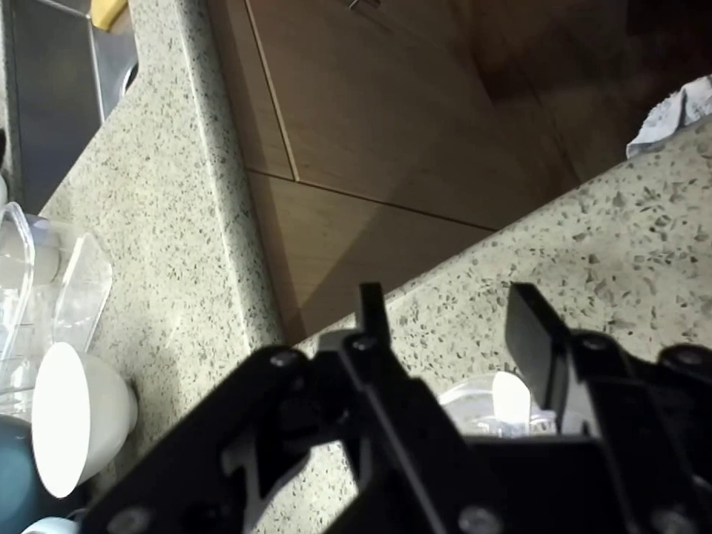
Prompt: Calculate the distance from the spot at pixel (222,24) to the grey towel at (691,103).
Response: 43.3 centimetres.

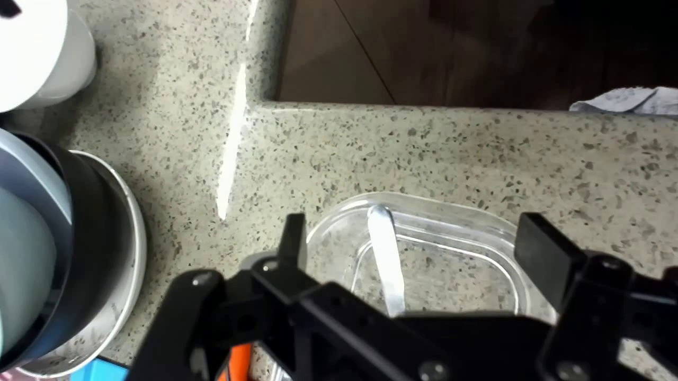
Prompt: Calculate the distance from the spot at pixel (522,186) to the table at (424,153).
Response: 6.2 centimetres.

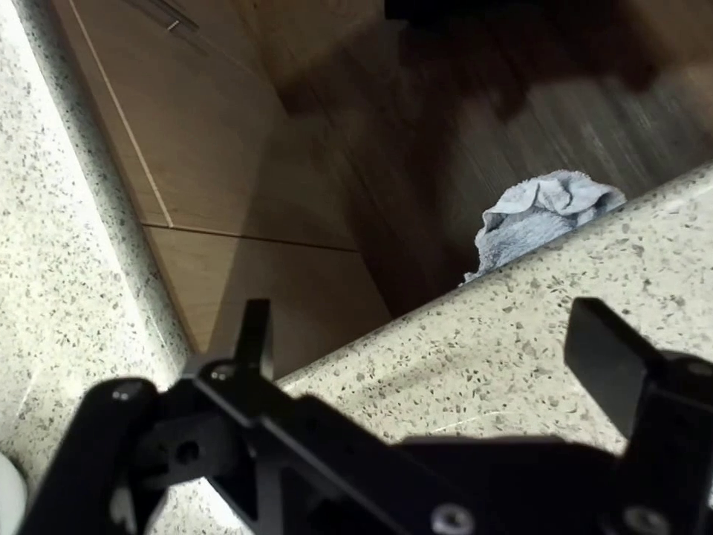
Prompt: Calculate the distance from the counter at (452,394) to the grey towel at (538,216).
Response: 15.8 centimetres.

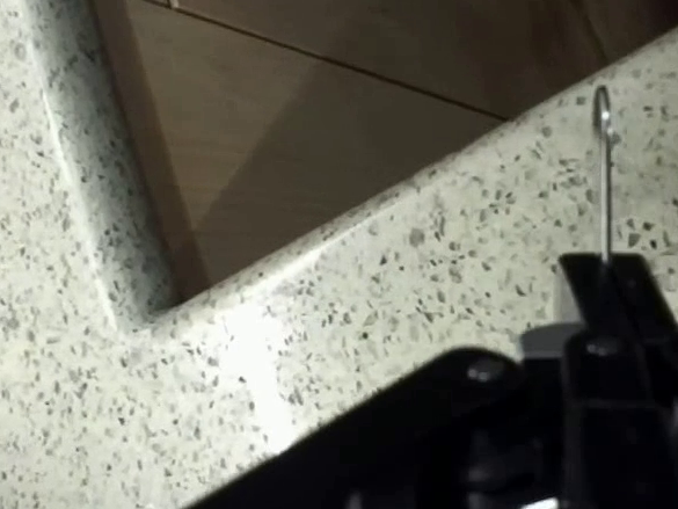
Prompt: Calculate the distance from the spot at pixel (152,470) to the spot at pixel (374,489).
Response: 24.7 centimetres.

